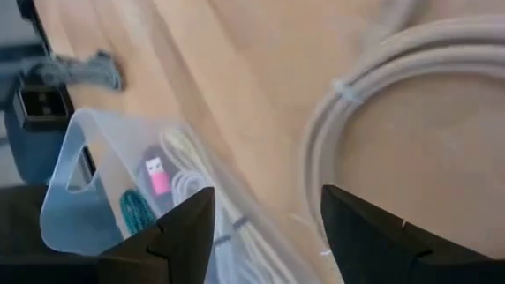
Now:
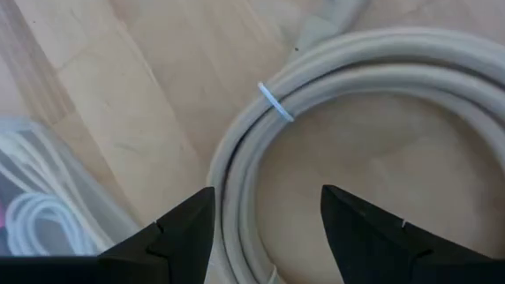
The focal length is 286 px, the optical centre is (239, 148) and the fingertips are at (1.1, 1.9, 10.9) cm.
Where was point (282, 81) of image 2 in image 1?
[349, 74]
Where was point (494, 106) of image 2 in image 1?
out of view
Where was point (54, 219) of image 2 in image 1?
[197, 187]
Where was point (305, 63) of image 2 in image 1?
[365, 59]
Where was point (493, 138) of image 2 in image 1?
out of view
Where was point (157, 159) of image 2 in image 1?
[264, 144]
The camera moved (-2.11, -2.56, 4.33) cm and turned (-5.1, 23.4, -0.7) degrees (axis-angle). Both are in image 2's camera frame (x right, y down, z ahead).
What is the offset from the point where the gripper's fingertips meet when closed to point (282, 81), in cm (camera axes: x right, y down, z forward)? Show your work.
Match in image 1: (349, 74)
Lens distortion: small
With the camera's turn undone = (349, 74) rotated by (5.1, -23.4, 0.7) degrees = (229, 52)
Shift in x = 229 - 282 = -53 px
Pixels from centre = 229 - 239 = -10 px
Depth = (focal length * move right - pixels from centre * move ahead) / shift = (286 * (-2.11) - (-10) * 4.33) / (-53) = (-603.46 - (-43.3)) / (-53) = -560.16 / (-53) = 10.6 cm
Right of the camera = (x - centre x) * depth / focal length = (282 - 239) * 10.6 / 286 = 1.6 cm
Down from the camera = (y - centre y) * depth / focal length = (81 - 148) * 10.6 / 286 = -2.5 cm
Offset = (right, down, depth) - fingertips = (1.6, -2.5, 10.6) - (1.1, 1.9, 10.9) = (0.5, -4.4, -0.3) cm
If I closed now, would that point be between the fingertips? no
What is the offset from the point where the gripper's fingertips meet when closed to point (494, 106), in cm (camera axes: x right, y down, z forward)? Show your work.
Match in image 1: out of view, so can't triangulate
Depth by eye ~ 9.5 cm
Right of the camera = (x - centre x) * depth / focal length = (494 - 239) * 9.5 / 286 = 8.5 cm
Down from the camera = (y - centre y) * depth / focal length = (106 - 148) * 9.5 / 286 = -1.4 cm
Offset = (right, down, depth) - fingertips = (8.5, -1.4, 9.5) - (1.1, 1.9, 10.9) = (7.4, -3.3, -1.4) cm
If I closed now, would that point be between the fingertips? no
